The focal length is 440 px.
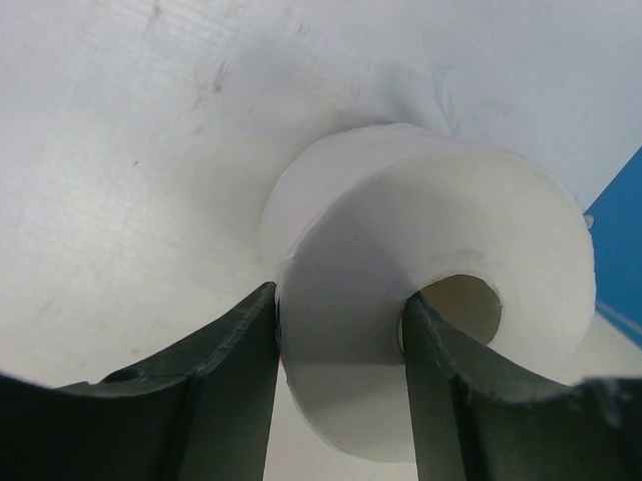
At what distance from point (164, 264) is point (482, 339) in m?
0.161

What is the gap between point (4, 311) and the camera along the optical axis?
22.5cm

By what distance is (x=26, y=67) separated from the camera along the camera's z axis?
193mm

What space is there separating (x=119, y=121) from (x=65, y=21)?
4.3 cm

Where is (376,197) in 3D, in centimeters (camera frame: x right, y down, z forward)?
(1.6, -1.2, 11.8)

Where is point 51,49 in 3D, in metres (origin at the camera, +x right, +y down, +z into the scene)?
(-0.113, -0.080, 0.192)

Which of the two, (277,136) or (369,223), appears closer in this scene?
(369,223)

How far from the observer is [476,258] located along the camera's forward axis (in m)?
0.129

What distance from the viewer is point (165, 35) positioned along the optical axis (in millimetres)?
195

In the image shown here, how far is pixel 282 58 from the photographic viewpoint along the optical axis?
8.03 inches

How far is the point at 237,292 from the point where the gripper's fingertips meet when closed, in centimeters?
10.4

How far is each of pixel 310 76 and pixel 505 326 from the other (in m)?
0.143

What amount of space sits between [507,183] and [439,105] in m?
0.110

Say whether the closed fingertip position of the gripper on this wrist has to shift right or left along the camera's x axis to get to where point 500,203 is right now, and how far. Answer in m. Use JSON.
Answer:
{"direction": "right", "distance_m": 0.046}

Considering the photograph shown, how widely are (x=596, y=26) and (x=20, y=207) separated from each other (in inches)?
11.81

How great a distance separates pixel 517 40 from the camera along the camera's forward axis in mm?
214

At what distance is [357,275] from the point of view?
0.124m

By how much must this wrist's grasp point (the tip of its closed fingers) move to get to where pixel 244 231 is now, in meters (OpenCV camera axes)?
(-0.047, -0.023, 0.079)

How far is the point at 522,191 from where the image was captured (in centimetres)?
12.6

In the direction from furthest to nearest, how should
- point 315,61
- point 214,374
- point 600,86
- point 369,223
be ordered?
point 600,86 → point 315,61 → point 369,223 → point 214,374

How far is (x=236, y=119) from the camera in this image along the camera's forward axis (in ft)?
0.689

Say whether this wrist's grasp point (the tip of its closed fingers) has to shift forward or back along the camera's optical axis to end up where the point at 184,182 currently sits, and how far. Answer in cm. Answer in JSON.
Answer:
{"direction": "forward", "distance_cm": 6.7}

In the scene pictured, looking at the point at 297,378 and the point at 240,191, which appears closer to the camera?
the point at 297,378

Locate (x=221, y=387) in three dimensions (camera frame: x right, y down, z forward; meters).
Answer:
(-0.019, 0.028, 0.083)

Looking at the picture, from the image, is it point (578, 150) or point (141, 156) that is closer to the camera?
point (141, 156)

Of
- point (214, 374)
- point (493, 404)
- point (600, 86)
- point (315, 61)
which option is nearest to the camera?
point (493, 404)
